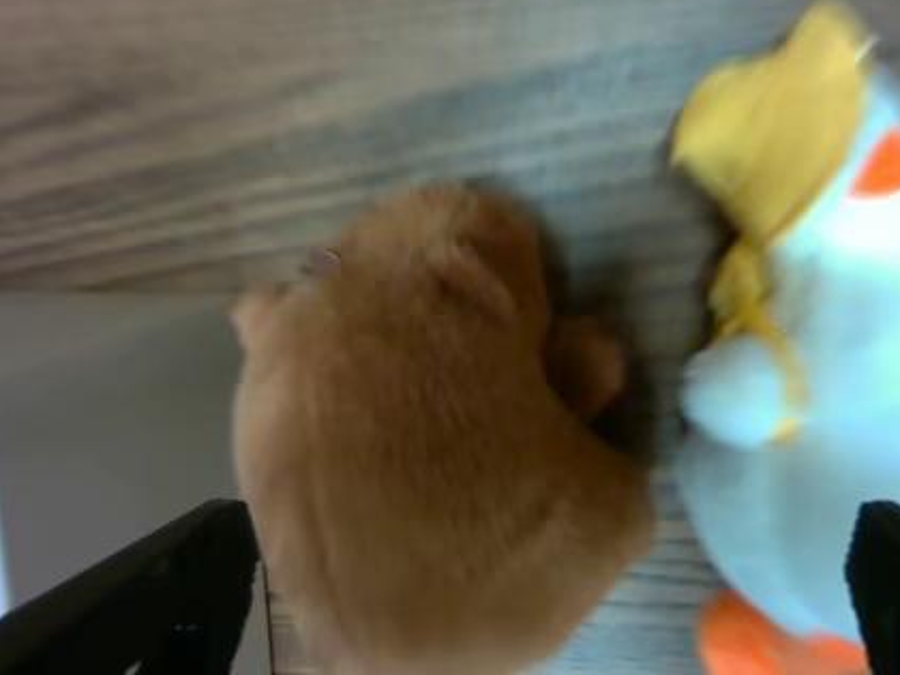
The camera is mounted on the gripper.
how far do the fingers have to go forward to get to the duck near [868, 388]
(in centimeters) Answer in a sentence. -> In the pointing direction, the distance still to close between the jaws and the duck near [868, 388] is 4.0 cm.
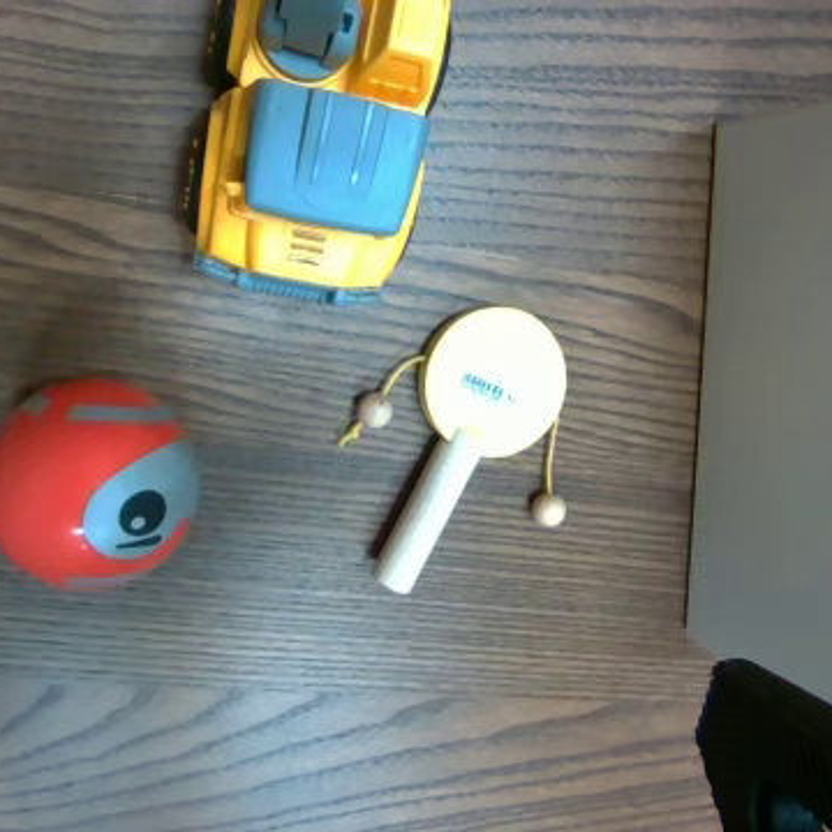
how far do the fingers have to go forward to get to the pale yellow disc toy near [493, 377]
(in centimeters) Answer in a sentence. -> In the pointing direction, the distance still to close between the jaws and the pale yellow disc toy near [493, 377] is 15.8 cm.
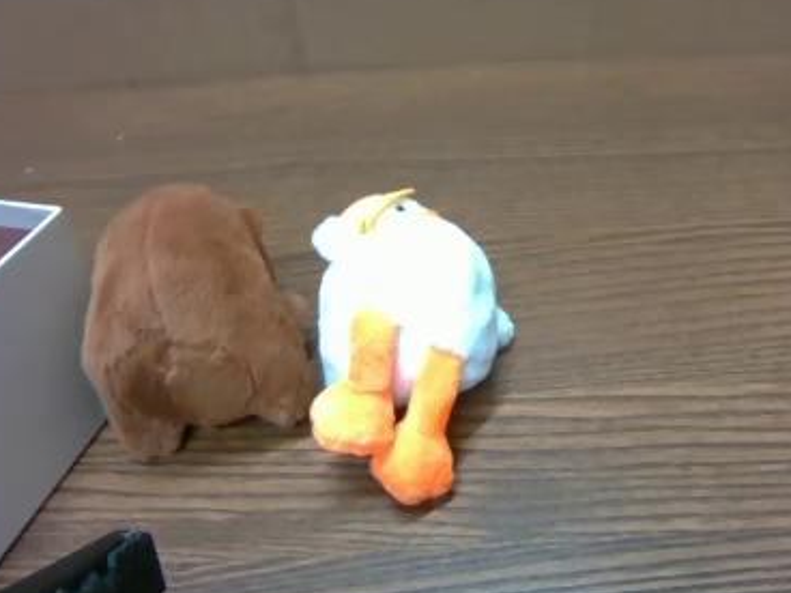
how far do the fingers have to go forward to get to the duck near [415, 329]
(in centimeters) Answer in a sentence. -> In the pointing direction, the distance still to close between the jaws and the duck near [415, 329] is 16.7 cm.
